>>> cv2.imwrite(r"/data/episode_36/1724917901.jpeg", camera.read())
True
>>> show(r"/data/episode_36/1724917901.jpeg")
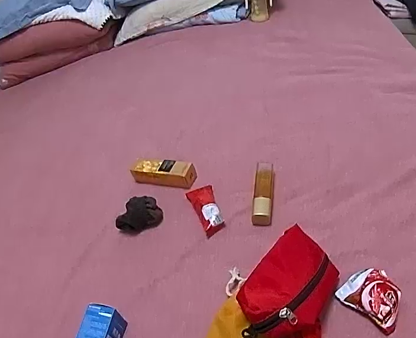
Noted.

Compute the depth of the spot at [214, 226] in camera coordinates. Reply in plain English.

Seen from the camera, the spot at [214, 226] lies at a depth of 0.564 m.

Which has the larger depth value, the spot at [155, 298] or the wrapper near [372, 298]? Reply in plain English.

Of the spot at [155, 298] and the wrapper near [372, 298], the one farther from the camera is the spot at [155, 298].

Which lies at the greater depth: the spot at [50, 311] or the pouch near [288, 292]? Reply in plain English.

From the camera's viewpoint, the farther of the spot at [50, 311] and the pouch near [288, 292] is the spot at [50, 311].

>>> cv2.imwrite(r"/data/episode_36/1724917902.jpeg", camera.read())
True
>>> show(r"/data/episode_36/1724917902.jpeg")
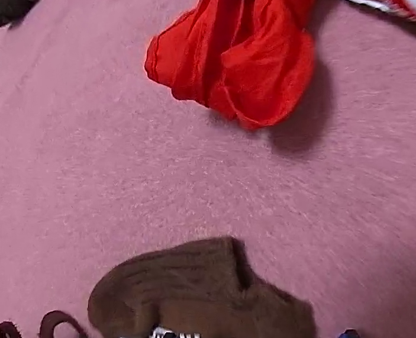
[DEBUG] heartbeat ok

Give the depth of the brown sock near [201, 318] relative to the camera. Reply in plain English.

The brown sock near [201, 318] is at a depth of 0.138 m.

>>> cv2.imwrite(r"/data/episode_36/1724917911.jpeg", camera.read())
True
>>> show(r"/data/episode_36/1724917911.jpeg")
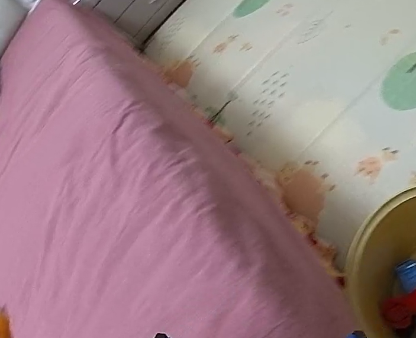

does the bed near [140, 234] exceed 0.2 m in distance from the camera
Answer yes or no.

Yes

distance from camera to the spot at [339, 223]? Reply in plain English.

Looking through the camera, the spot at [339, 223] is about 0.803 m away.

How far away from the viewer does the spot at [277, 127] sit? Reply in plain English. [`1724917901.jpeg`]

The spot at [277, 127] sits 0.756 m from the camera.

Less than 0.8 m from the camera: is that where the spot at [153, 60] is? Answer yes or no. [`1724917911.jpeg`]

No

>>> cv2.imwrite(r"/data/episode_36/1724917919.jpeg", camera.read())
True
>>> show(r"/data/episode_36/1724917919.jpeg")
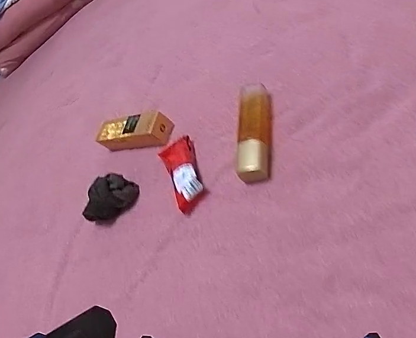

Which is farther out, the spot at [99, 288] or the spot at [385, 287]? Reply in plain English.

Of the spot at [99, 288] and the spot at [385, 287], the camera is farther from the spot at [99, 288].

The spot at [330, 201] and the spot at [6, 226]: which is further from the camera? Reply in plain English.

For the spot at [330, 201] versus the spot at [6, 226], the deeper object is the spot at [6, 226].

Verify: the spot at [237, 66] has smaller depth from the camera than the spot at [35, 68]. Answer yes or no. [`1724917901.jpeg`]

Yes

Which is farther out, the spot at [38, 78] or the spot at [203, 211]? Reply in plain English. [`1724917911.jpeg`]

Checking the spot at [38, 78] against the spot at [203, 211], the farther from the camera turns out to be the spot at [38, 78].

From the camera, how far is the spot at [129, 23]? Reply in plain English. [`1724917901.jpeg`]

The camera sees the spot at [129, 23] at a depth of 1.463 m.

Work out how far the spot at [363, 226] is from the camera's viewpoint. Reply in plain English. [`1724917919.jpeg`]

The distance from the camera to the spot at [363, 226] comes out to 0.291 m.

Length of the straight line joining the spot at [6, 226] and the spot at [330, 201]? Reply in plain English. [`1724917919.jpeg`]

Straight-line distance, the spot at [6, 226] to the spot at [330, 201]: 0.675 m.

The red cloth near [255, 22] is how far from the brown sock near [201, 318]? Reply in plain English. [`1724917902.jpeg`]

The vector from the brown sock near [201, 318] to the red cloth near [255, 22] has a length of 0.116 m.

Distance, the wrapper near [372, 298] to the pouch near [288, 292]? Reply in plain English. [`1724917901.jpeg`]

A straight line from the wrapper near [372, 298] to the pouch near [288, 292] would be 0.117 m long.

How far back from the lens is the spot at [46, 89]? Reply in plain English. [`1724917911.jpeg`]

The spot at [46, 89] lies at roughly 0.873 m from the camera.

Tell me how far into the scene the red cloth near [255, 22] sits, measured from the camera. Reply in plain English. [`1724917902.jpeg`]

The red cloth near [255, 22] lies at roughly 0.124 m from the camera.

